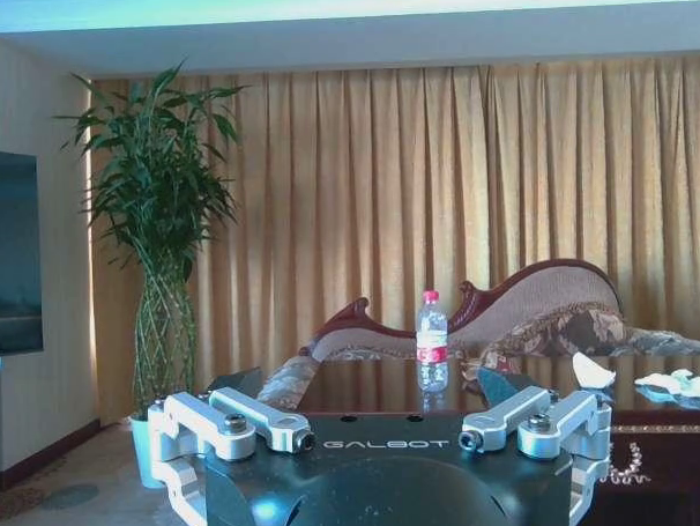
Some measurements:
<question>depth of the spot at [58, 284]</question>
<answer>I'd estimate 2.69 metres.</answer>
<question>The spot at [656, 123] farther than the spot at [515, 328] by?</question>
<answer>About 0.73 metres further away.</answer>
<question>How far does the spot at [576, 208] lie from the point of view of this shot?</question>
<answer>Maybe 3.00 metres.</answer>
<question>What is the distance between the camera and the spot at [82, 466]?</question>
<answer>Maybe 2.48 metres.</answer>
<question>Camera-to-spot at [596, 182] range?</question>
<answer>I'd estimate 2.95 metres.</answer>
<question>How far does the camera sit from the spot at [463, 371]?</question>
<answer>Roughly 1.07 metres.</answer>
<question>Tell me the distance between the spot at [58, 284] and the spot at [596, 182].</question>
<answer>They're about 3.42 metres apart.</answer>
<question>Any idea how far the spot at [463, 371] is from the spot at [656, 123]?</question>
<answer>It's about 2.80 metres.</answer>
